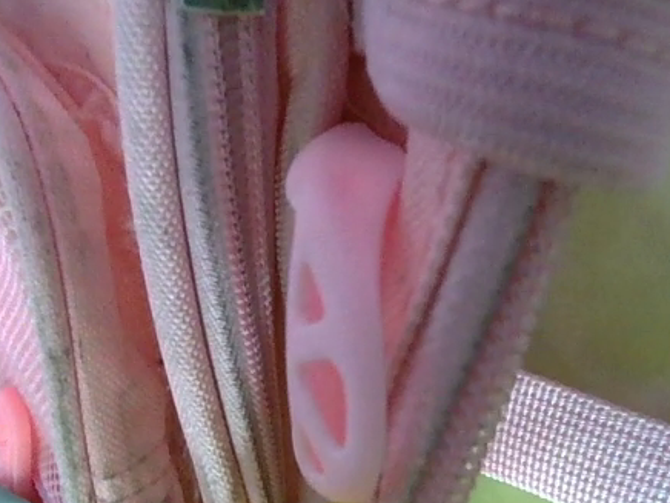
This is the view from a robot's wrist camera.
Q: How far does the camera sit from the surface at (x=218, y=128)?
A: 75 millimetres
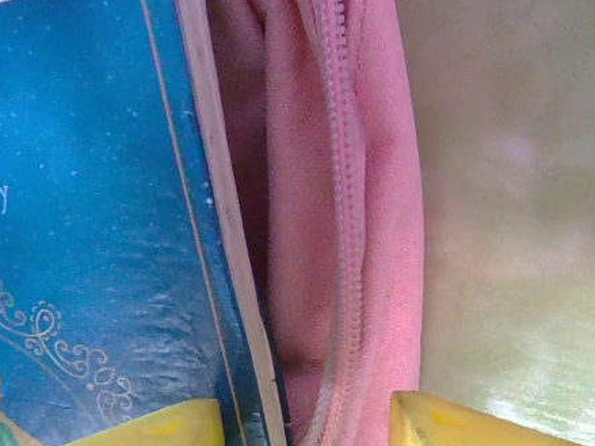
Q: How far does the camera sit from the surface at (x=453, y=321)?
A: 133 millimetres
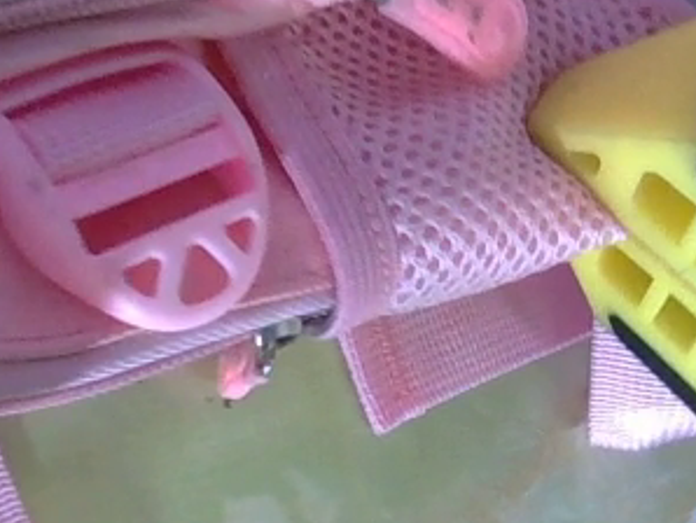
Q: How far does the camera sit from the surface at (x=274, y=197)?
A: 123 millimetres
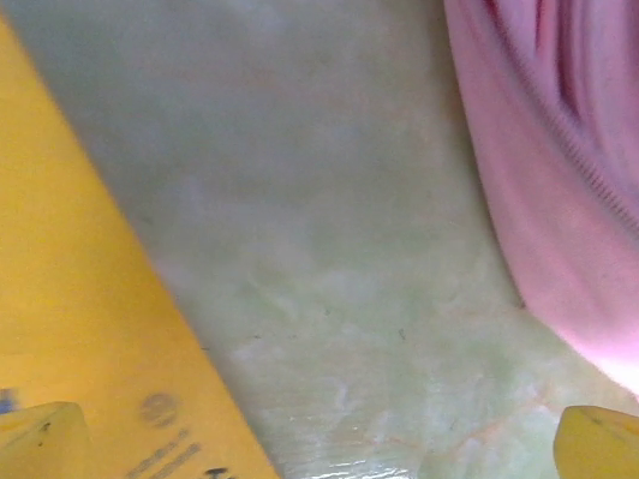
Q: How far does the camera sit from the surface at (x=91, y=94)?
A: 123 millimetres
